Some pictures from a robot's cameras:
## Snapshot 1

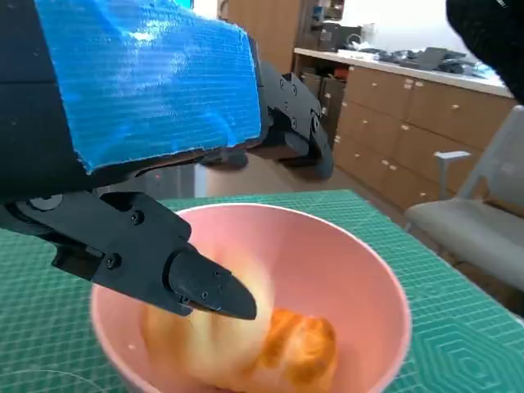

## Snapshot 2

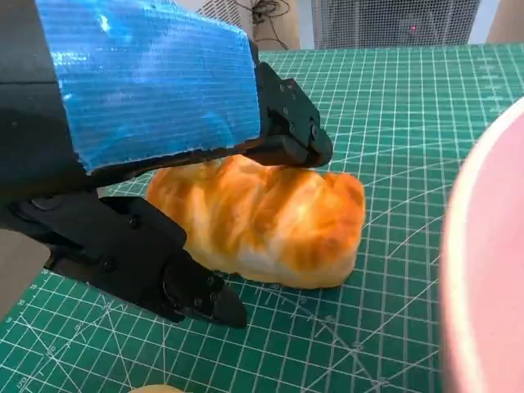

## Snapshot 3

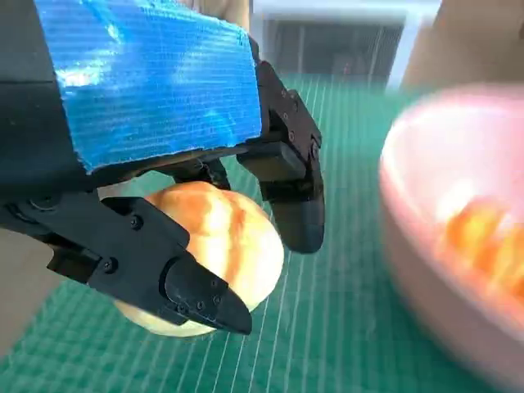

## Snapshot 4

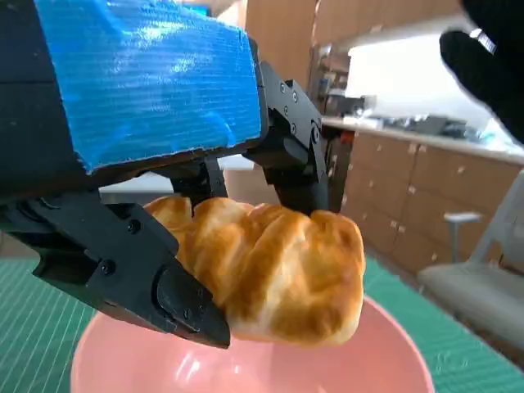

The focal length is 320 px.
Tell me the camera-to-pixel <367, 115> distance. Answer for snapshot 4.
approximately 301.7 centimeters
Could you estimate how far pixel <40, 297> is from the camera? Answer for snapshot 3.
approximately 21.2 centimeters
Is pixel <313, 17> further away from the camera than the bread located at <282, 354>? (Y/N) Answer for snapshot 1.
Y
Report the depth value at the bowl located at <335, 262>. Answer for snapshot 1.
approximately 26.6 centimeters
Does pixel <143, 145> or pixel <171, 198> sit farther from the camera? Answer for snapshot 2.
pixel <171, 198>
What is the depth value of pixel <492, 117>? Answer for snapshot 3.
approximately 21.7 centimeters
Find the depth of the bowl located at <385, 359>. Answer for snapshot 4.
approximately 20.9 centimeters
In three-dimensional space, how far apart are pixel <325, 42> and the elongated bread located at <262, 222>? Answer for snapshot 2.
approximately 124.6 centimeters
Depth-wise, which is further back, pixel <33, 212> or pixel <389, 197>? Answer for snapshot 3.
pixel <389, 197>
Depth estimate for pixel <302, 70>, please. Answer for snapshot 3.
approximately 131.7 centimeters
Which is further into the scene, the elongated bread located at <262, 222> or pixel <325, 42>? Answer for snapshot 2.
pixel <325, 42>
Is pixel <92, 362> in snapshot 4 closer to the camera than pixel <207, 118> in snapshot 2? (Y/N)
N
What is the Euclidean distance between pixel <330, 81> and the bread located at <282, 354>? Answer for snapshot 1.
approximately 296.9 centimeters
